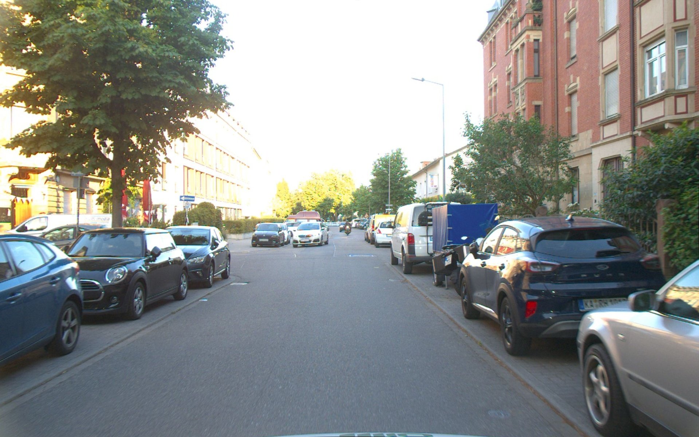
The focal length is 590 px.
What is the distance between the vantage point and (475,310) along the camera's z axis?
9.16 metres

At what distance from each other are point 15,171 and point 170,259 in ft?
70.6

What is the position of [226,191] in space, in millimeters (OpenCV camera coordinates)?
(-17271, -3062, 78966)

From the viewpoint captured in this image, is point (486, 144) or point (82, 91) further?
point (486, 144)

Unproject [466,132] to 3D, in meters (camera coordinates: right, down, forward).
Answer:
(3.74, -2.66, 19.77)

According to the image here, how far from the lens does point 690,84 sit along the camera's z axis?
19460mm

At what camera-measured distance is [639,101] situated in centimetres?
2159

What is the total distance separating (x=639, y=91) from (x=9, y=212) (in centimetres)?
2879

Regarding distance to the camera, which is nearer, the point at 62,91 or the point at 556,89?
the point at 62,91

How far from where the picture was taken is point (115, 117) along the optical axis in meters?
14.5

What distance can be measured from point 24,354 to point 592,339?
538 cm

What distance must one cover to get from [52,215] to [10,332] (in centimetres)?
2461

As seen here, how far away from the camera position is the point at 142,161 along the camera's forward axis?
1578 cm

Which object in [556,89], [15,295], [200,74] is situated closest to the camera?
[15,295]

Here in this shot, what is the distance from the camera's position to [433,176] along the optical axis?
66.5 m

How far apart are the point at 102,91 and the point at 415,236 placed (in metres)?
8.86

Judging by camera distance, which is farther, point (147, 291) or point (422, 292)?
point (422, 292)

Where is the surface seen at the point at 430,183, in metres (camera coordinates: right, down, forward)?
(8.48, -3.37, 66.54)

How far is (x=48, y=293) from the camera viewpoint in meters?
6.42

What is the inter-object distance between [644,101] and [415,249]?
36.0 ft

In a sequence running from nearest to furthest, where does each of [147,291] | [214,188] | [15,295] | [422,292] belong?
[15,295] → [147,291] → [422,292] → [214,188]

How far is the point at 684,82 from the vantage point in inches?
790

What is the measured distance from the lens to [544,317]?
625cm
